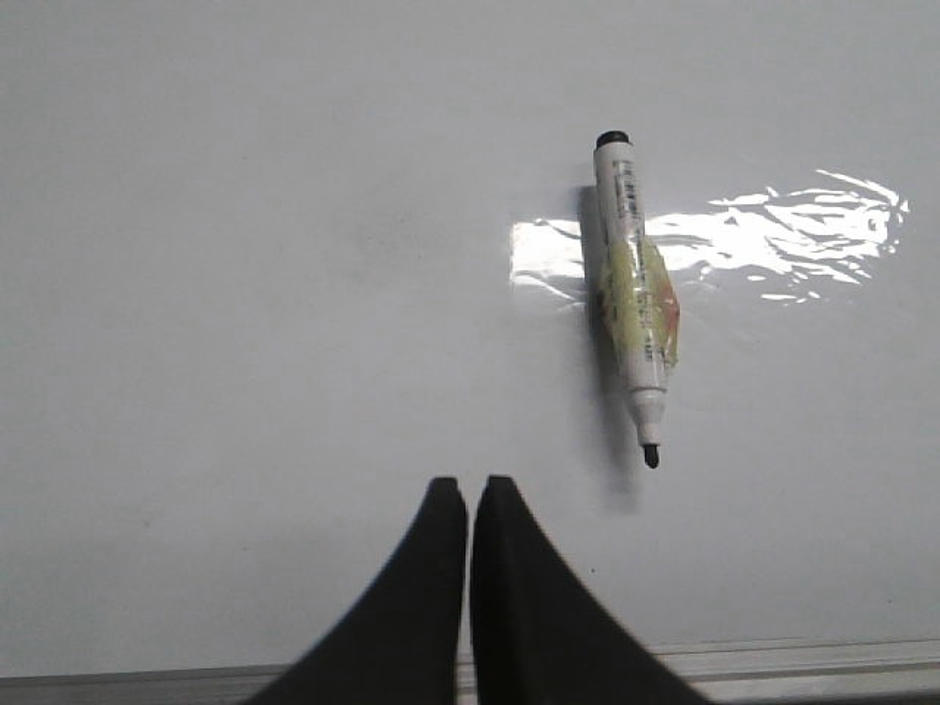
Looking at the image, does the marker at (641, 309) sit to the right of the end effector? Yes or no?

yes

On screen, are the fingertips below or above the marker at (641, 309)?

below

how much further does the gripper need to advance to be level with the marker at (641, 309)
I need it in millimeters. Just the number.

141

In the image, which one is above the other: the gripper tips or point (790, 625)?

the gripper tips

